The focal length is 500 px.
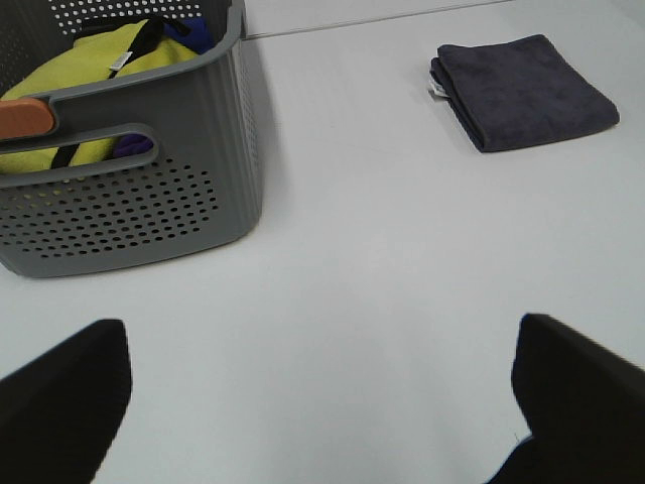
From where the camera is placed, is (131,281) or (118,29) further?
(118,29)

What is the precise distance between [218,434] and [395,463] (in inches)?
4.70

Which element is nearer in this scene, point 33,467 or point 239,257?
point 33,467

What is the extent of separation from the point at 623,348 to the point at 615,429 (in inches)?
12.90

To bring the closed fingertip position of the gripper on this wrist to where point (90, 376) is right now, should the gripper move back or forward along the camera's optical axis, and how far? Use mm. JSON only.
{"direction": "back", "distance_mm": 19}

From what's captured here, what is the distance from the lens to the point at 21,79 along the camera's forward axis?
0.546 meters

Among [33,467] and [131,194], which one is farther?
[131,194]

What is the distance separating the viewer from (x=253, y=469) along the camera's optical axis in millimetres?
324

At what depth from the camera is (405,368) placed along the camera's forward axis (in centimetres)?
36.1

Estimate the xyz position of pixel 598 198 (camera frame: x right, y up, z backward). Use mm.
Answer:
(251, 20, -455)

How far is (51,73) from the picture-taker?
1.497ft

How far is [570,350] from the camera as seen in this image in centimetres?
9.7

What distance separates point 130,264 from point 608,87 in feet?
1.738

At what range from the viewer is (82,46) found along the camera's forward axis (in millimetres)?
494

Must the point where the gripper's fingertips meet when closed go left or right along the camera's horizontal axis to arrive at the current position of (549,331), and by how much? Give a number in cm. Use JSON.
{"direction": "right", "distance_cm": 4.8}

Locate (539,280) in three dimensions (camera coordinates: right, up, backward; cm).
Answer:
(17.6, -4.9, -40.2)

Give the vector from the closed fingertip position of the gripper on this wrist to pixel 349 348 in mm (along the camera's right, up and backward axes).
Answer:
(21, -65, -253)

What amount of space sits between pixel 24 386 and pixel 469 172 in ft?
1.470

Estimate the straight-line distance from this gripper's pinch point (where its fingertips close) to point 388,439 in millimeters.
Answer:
244

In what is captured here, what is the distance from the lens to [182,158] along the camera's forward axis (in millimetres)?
346

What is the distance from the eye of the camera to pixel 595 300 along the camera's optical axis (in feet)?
1.275

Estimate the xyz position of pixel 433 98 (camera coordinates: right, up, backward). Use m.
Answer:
(0.127, 0.136, -0.559)

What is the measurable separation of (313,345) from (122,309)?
16.0 centimetres

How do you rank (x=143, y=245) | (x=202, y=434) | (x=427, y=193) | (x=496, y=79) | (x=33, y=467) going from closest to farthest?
(x=33, y=467) < (x=202, y=434) < (x=143, y=245) < (x=427, y=193) < (x=496, y=79)

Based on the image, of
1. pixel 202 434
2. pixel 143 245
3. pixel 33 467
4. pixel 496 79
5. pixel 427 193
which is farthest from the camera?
pixel 496 79

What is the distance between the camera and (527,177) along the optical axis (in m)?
0.475

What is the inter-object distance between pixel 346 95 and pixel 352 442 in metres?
0.375
